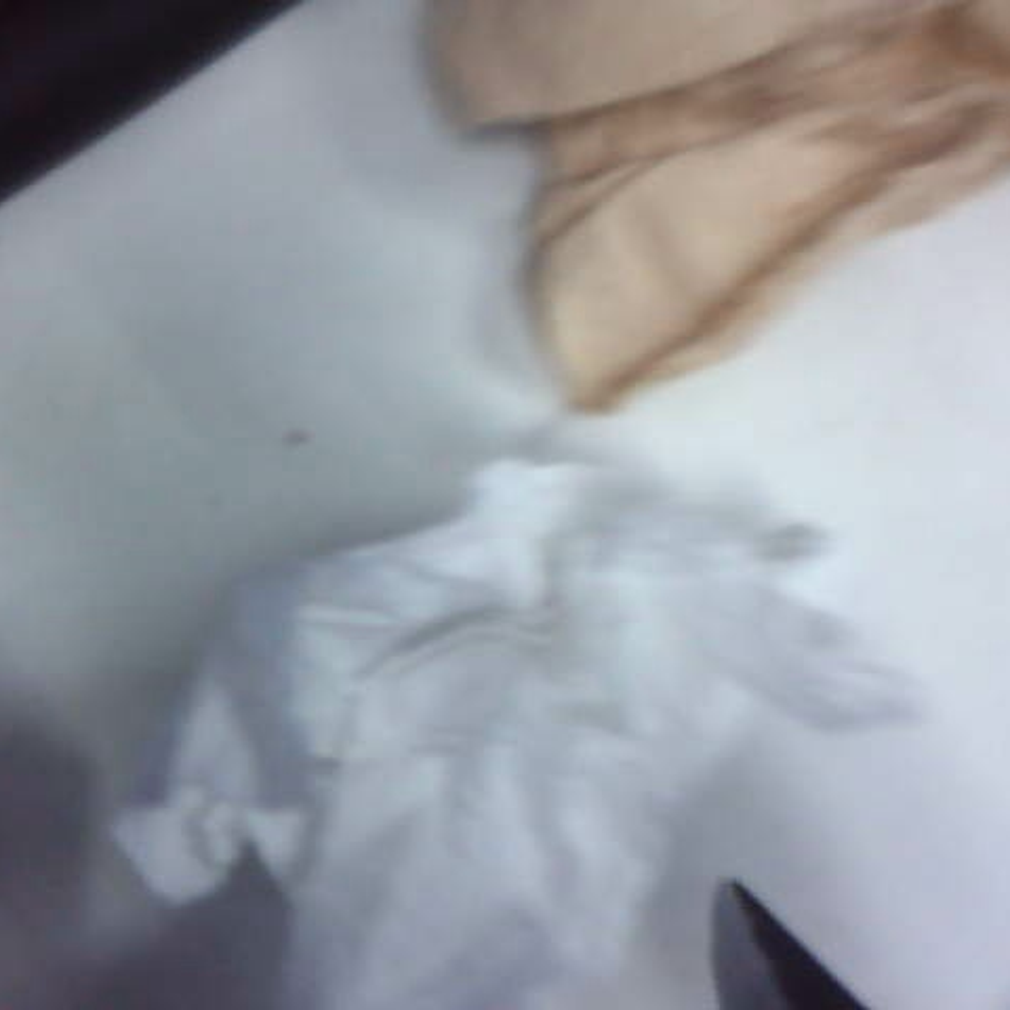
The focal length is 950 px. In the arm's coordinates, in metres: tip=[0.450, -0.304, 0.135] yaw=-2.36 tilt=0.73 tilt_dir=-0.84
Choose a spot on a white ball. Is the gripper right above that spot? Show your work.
White ball: at (522, 718)
Where the gripper would land: (351, 845)
Error right in the image ≈ 0.023 m
Error up in the image ≈ 0.018 m
Image right, in the arm's axes = (cos(yaw), sin(yaw)) = (cos(-2.36), sin(-2.36)) = (-0.710, -0.704)
Image up, in the arm's axes = (-sin(yaw), cos(yaw)) = (0.704, -0.710)
Move = error right · image right + error up · image up = 0.023 · (-0.710, -0.704) + 0.018 · (0.704, -0.710) = (-0.004, -0.029) m
Target = tip + move = (0.450, -0.304) + (-0.004, -0.029) = (0.446, -0.333) m
Distance to move = √((-0.004)² + (-0.029)²) = 0.029 m
Lined up (within 0.02 m)? 0.029 ≥ 0.02, so no
